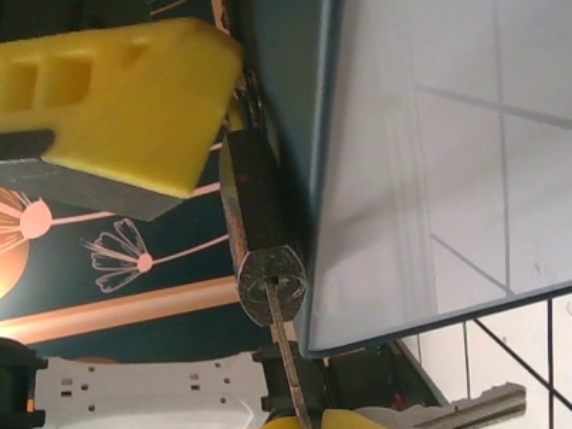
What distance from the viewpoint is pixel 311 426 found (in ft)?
0.270

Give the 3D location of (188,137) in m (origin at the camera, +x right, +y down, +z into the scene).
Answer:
(-0.020, -0.016, 0.116)

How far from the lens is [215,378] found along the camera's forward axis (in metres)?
0.524

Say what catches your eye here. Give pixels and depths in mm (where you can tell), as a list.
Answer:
- key (288,367)
- padlock (266,249): 99 mm

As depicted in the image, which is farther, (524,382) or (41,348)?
(41,348)

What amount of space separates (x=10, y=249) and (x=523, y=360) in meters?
0.715

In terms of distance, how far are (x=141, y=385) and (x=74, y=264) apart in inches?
14.45

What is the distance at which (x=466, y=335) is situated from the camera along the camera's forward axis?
1.211 feet

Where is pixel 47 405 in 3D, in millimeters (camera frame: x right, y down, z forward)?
(-194, 155, 452)

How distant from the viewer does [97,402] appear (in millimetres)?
471

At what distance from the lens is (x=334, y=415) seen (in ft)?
0.283

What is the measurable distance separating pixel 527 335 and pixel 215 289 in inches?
23.96

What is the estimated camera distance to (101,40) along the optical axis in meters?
0.109

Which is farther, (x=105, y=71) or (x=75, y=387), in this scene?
(x=75, y=387)

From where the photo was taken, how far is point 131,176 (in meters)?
0.115

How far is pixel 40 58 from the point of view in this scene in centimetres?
11.3

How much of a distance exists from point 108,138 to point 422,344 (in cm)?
41.4

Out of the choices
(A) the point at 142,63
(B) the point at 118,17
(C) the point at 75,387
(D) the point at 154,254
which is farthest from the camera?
(D) the point at 154,254
